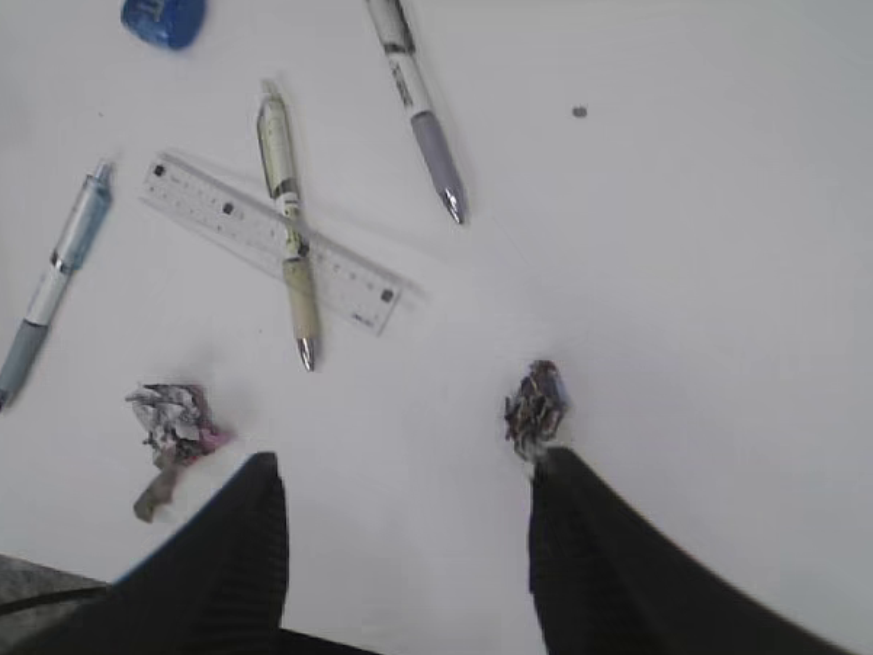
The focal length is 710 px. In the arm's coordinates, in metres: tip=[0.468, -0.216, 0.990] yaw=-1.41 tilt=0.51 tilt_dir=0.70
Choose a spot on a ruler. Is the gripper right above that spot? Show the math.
Ruler: at (358, 289)
Where the gripper would land: (521, 382)
Offset right in the picture ≈ -0.073 m
Offset up in the picture ≈ 0.041 m
Picture right, in the arm's axes = (cos(yaw), sin(yaw)) = (cos(-1.41), sin(-1.41)) = (0.160, -0.987)
Picture up, in the arm's axes = (-sin(yaw), cos(yaw)) = (0.987, 0.160)
Move = offset right · picture right + offset up · picture up = -0.073 · (0.160, -0.987) + 0.041 · (0.987, 0.160) = (0.029, 0.079) m
New position = tip + move = (0.468, -0.216) + (0.029, 0.079) = (0.497, -0.137) m
Distance to move = √(0.029² + 0.079²) = 0.084 m
Lined up (within 0.02 m)? 0.084 ≥ 0.02, so no
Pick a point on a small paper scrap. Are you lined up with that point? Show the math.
Small paper scrap: at (173, 414)
Where the gripper would land: (521, 382)
Offset right in the picture ≈ -0.168 m
Offset up in the picture ≈ -0.017 m
Picture right, in the arm's axes = (cos(yaw), sin(yaw)) = (cos(-1.41), sin(-1.41)) = (0.160, -0.987)
Picture up, in the arm's axes = (-sin(yaw), cos(yaw)) = (0.987, 0.160)
Move = offset right · picture right + offset up · picture up = -0.168 · (0.160, -0.987) + (-0.017) · (0.987, 0.160) = (-0.044, 0.163) m
New position = tip + move = (0.468, -0.216) + (-0.044, 0.163) = (0.424, -0.053) m
Distance to move = √((-0.044)² + 0.163²) = 0.169 m
Lined up (within 0.02 m)? 0.169 ≥ 0.02, so no
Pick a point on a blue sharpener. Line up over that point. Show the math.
Blue sharpener: at (164, 22)
Where the gripper would land: (521, 382)
Offset right in the picture ≈ -0.180 m
Offset up in the picture ≈ 0.180 m
Picture right, in the arm's axes = (cos(yaw), sin(yaw)) = (cos(-1.41), sin(-1.41)) = (0.160, -0.987)
Picture up, in the arm's axes = (-sin(yaw), cos(yaw)) = (0.987, 0.160)
Move = offset right · picture right + offset up · picture up = -0.180 · (0.160, -0.987) + 0.180 · (0.987, 0.160) = (0.149, 0.206) m
New position = tip + move = (0.468, -0.216) + (0.149, 0.206) = (0.617, -0.010) m
Distance to move = √(0.149² + 0.206²) = 0.254 m
Lined up to begin with (within 0.02 m)? 0.254 ≥ 0.02, so no
